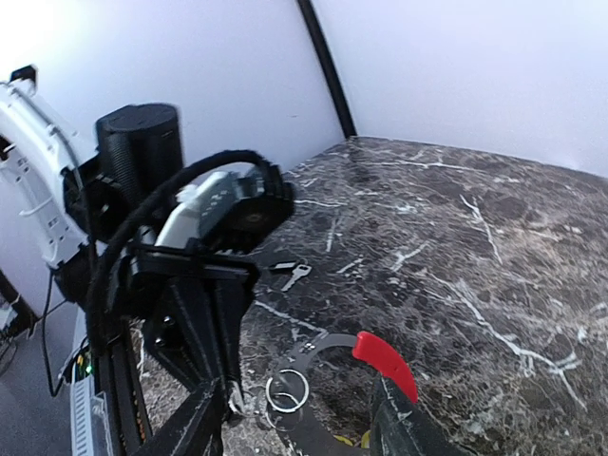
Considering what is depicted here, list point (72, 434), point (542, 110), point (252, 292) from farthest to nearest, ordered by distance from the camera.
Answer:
point (542, 110)
point (72, 434)
point (252, 292)

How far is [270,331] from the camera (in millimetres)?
373

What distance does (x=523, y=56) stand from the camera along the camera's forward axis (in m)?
0.40

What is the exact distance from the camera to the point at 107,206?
24.4 cm

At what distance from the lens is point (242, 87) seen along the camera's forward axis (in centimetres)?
74.9

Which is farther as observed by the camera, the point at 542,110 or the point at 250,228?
the point at 542,110

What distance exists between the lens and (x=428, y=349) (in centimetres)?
27.6

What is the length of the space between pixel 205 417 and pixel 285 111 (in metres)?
0.83

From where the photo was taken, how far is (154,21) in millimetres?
589

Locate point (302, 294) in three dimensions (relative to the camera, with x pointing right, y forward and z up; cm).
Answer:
(1.0, 40.9, -8.5)

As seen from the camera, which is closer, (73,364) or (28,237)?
(73,364)

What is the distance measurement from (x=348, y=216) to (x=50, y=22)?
2.452 ft

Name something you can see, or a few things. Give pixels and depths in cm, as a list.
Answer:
- loose silver key (294, 275): 44.6 cm

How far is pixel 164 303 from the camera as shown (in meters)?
0.17

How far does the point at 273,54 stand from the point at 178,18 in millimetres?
263

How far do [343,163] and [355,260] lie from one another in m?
0.36

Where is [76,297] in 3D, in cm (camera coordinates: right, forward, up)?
(-35.6, 44.0, -11.3)

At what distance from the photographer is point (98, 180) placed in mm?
237
